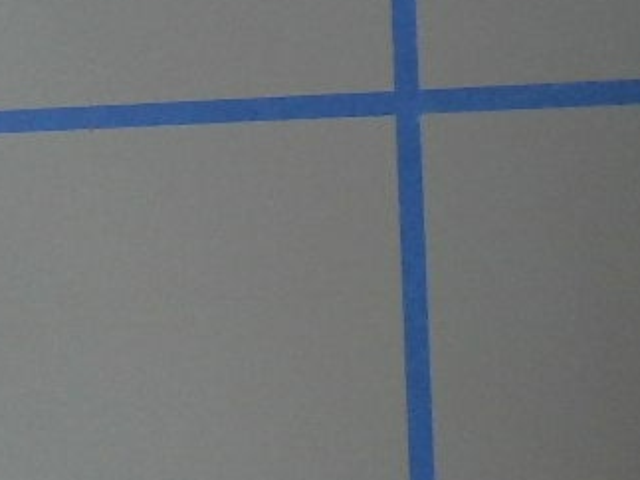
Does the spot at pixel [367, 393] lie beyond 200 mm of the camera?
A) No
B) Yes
B
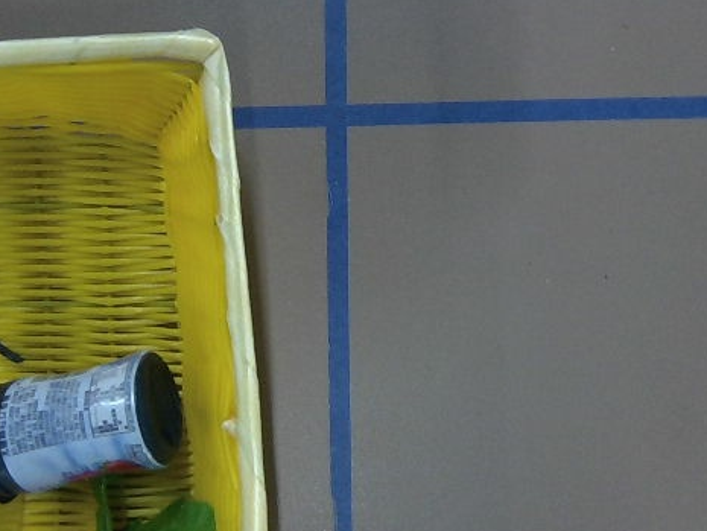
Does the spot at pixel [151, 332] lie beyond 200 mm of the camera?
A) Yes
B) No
A
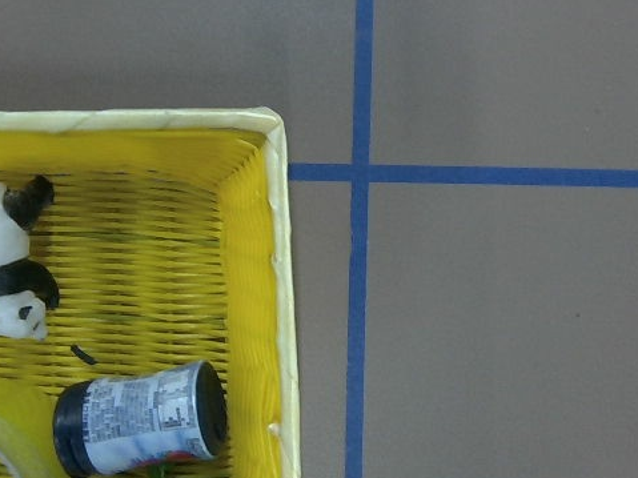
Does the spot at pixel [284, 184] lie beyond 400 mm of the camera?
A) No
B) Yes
A
